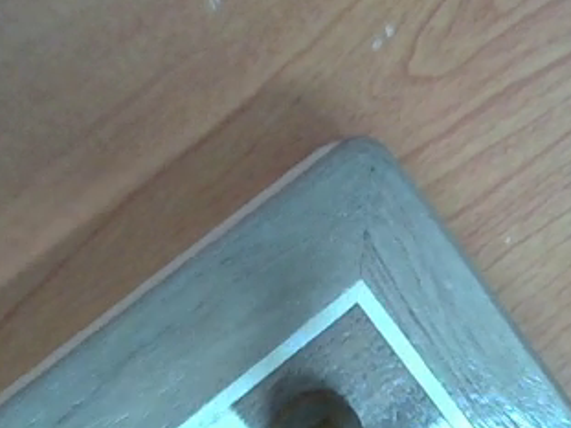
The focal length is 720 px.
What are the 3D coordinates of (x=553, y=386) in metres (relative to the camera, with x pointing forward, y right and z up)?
(0.143, 0.055, -0.036)

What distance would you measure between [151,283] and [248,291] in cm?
2.1

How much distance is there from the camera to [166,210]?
0.154m

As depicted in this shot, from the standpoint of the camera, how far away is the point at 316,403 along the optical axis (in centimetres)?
13.0

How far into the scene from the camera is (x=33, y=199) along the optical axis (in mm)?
150

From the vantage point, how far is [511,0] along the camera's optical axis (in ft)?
0.545

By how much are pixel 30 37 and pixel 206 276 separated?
0.204 ft

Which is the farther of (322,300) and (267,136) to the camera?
(267,136)

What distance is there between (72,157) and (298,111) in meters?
0.048

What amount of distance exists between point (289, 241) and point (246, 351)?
0.022 m

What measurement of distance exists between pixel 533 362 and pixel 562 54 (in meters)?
0.075

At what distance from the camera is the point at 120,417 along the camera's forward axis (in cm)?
12.9

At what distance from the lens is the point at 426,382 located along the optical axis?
0.454 feet

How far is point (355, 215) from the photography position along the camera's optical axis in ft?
0.445

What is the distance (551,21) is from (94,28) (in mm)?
104

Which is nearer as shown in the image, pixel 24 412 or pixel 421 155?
pixel 24 412

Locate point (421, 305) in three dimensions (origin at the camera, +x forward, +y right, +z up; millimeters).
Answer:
(138, 27, -18)

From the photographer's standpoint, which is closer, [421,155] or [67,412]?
[67,412]

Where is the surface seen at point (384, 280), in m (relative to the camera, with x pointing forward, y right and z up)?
(0.137, 0.019, -0.013)

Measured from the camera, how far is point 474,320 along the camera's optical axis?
14.0cm

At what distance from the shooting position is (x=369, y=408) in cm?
13.7
